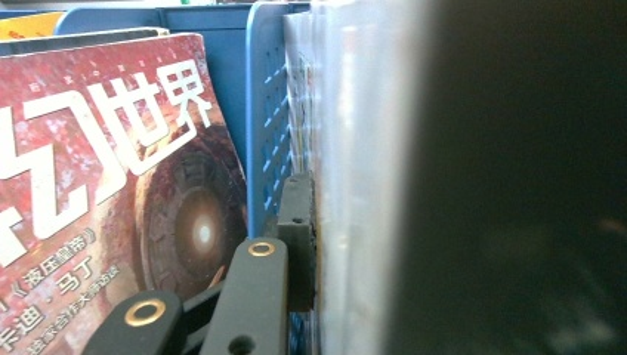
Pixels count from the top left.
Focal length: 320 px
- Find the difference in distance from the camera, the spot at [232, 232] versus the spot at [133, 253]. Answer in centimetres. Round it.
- By about 8 centimetres.
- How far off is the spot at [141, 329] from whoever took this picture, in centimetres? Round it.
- 5 centimetres.
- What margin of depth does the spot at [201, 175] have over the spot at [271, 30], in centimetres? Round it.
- That's about 5 centimetres.
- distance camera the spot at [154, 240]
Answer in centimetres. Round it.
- Depth: 15 centimetres.
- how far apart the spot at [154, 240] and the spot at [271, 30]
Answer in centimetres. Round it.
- roughly 11 centimetres
